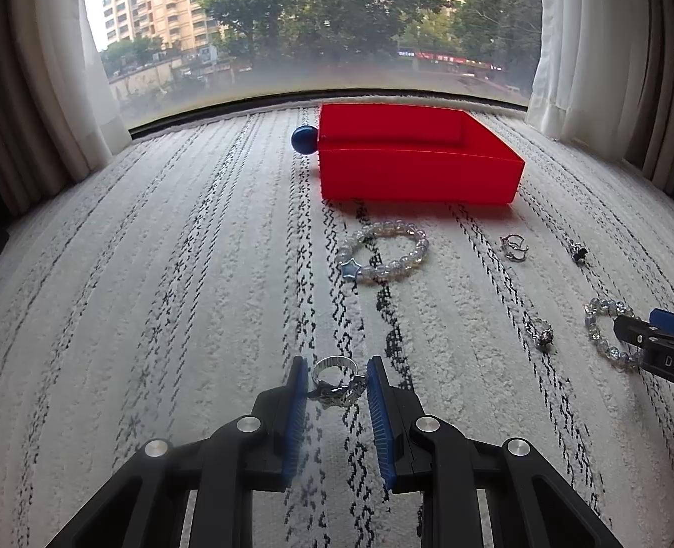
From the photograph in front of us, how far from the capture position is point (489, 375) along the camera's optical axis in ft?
0.509

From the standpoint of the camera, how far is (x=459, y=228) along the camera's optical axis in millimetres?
254

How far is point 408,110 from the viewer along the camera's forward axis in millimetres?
372

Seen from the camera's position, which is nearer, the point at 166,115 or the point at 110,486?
the point at 110,486

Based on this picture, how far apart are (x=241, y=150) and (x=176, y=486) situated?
1.404 ft

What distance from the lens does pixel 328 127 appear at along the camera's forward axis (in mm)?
387

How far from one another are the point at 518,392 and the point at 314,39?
0.661m

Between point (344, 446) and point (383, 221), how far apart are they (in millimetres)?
184

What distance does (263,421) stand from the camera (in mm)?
79

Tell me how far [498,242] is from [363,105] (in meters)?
0.258

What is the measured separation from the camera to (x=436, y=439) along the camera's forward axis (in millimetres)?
70

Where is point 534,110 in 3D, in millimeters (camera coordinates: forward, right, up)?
(503, 431, 363)

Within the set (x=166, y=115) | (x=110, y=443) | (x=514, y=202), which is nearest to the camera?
(x=110, y=443)

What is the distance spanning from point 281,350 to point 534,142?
1.880ft

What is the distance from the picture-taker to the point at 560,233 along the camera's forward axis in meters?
0.252

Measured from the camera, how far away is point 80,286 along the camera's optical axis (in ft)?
0.723

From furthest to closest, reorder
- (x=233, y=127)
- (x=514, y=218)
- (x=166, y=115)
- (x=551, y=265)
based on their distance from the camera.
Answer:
(x=166, y=115) → (x=233, y=127) → (x=514, y=218) → (x=551, y=265)

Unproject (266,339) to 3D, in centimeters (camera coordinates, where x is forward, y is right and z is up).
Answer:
(18.0, -4.3, -3.9)

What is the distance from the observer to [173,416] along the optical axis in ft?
0.467

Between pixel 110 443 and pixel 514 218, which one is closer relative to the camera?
pixel 110 443

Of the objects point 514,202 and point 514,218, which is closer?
point 514,218

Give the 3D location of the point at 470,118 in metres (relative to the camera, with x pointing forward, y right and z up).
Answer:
(0.350, 0.179, 0.212)

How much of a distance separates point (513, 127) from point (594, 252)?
407 mm
